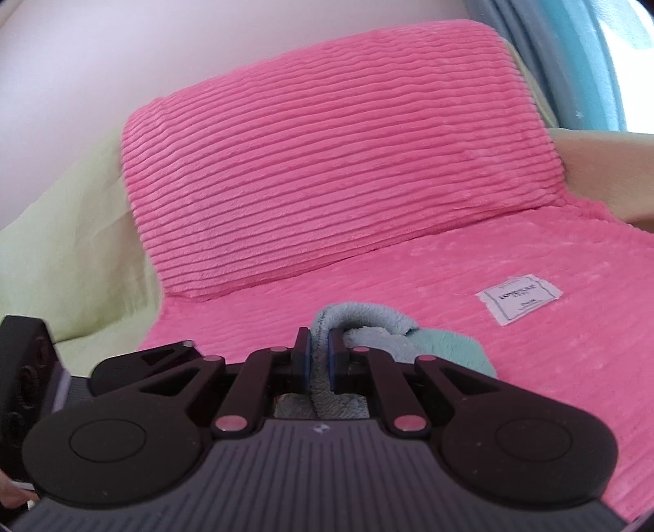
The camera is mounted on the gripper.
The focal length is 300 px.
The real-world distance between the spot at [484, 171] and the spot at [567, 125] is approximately 295 millimeters.
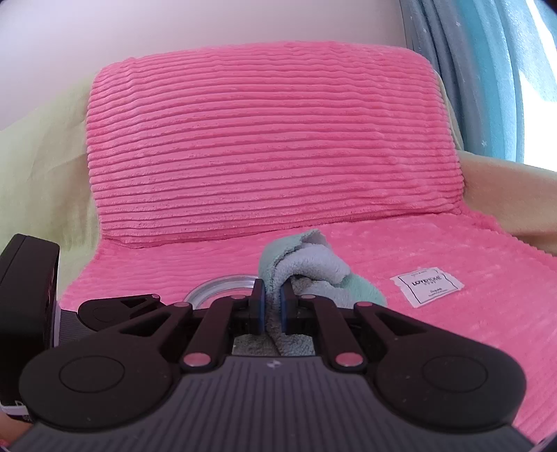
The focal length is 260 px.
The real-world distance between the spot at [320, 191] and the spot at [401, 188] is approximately 181 millimeters.
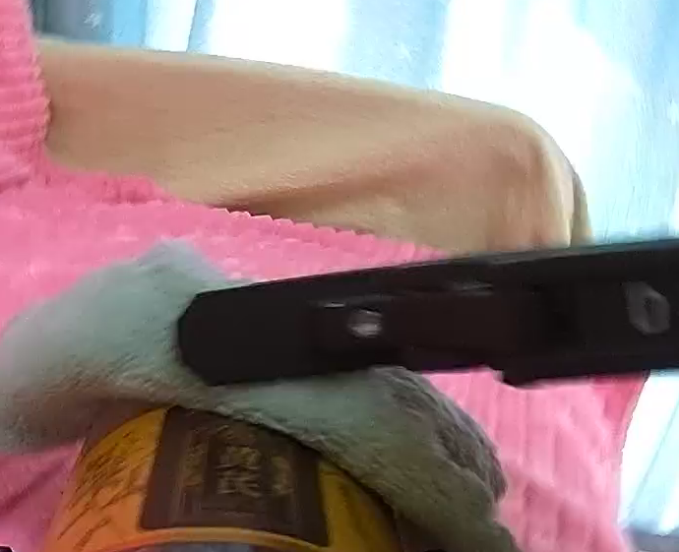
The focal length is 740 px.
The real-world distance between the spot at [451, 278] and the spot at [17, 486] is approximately 170 millimeters.
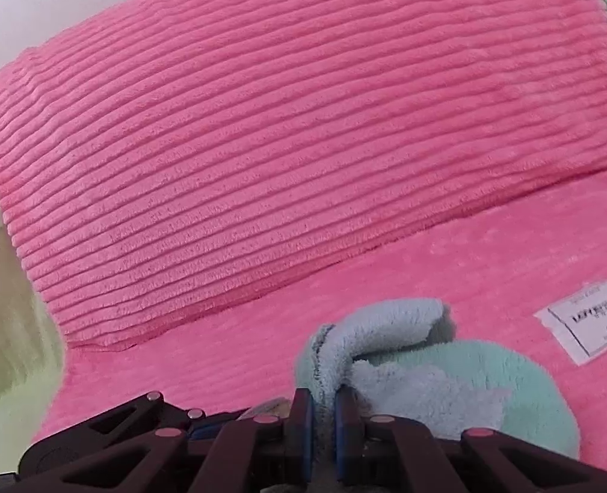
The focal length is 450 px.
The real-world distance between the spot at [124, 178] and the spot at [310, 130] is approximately 205 millimeters.
